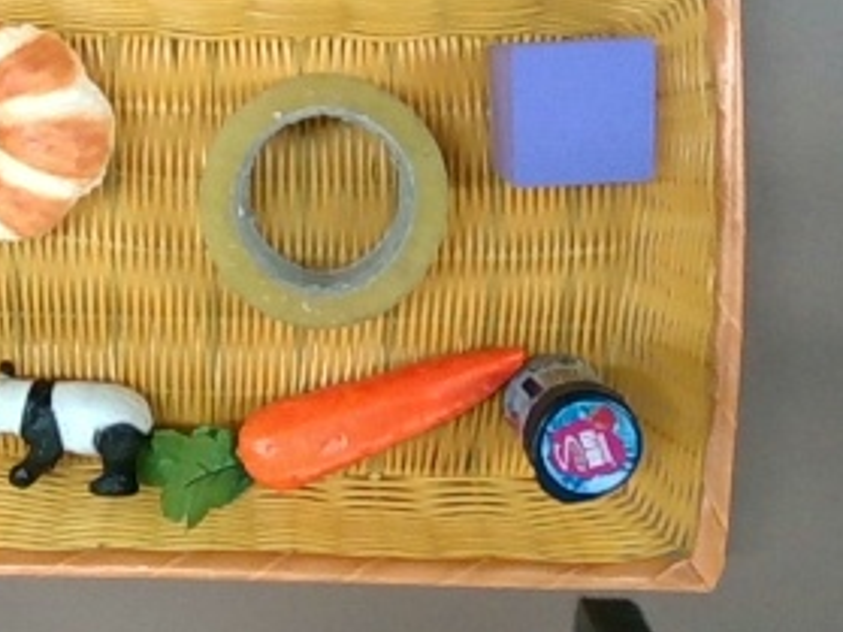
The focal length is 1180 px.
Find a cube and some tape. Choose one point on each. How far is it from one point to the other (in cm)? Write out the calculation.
Cube: pixel (572, 104), depth ≈ 49.6 cm
Tape: pixel (297, 294), depth ≈ 52.3 cm
Gap across the image ≈ 14.3 cm
Depth gap = 52.3 - 49.6 = 2.7 cm
Total distance = √(gap across the image² + depth gap²) = √(14.3² + 2.7²) = 14.6 cm
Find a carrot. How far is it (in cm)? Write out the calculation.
Pixel: (297, 439)
Opposite edges: (239, 460), (517, 367)
Span in the image = √((517 - 239)² + (460 - 367)²) = 293 px
Actual span ≈ 13.8 cm
Depth = focal length · actual span / span in the image = 1180 · 13.8 / 293 = 55.6 cm
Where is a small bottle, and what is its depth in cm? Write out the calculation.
Pixel: (578, 430)
Opposite edges: (526, 448), (620, 401)
Span in the image = √((620 - 526)² + (448 - 401)²) = 105 px
Actual span ≈ 4.5 cm
Depth = focal length · actual span / span in the image = 1180 · 4.5 / 105 = 50.6 cm
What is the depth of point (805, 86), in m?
0.564
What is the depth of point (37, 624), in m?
0.605
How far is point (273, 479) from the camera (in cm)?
54.9
